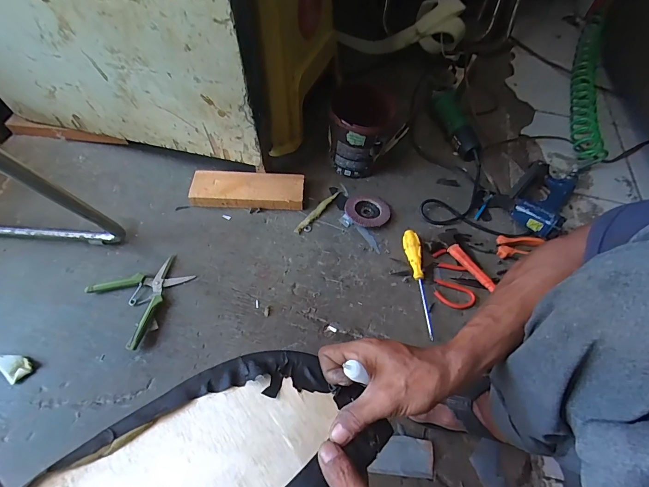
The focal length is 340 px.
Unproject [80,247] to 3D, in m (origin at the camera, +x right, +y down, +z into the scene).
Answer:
(-0.473, 0.008, 0.666)

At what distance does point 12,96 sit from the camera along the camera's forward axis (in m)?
0.727

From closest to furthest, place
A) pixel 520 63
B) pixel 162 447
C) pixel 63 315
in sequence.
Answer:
pixel 162 447 < pixel 63 315 < pixel 520 63

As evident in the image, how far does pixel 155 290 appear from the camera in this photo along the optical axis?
0.631 m

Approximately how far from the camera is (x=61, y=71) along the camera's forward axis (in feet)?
2.089

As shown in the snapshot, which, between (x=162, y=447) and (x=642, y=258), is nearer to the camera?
(x=642, y=258)

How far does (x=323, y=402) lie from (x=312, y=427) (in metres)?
0.025

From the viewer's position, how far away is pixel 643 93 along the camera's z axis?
3.180 feet

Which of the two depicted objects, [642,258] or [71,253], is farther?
[71,253]

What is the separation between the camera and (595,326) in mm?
218

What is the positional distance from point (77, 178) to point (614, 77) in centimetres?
149.9

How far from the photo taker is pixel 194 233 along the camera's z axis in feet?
2.327

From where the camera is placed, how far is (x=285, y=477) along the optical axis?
29.0 centimetres

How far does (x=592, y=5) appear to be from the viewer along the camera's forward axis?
1327 mm

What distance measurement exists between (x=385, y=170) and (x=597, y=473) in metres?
0.674

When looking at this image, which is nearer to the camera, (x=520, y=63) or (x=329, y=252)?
(x=329, y=252)

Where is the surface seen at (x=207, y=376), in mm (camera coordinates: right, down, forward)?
(-111, 126, 327)

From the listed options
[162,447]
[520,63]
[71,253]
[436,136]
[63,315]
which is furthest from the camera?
[520,63]

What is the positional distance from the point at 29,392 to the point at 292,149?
0.664m

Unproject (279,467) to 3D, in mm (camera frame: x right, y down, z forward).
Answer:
(-38, 191, 294)

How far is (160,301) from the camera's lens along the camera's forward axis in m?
0.613

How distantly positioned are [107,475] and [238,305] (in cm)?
35.7

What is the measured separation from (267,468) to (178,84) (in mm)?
594
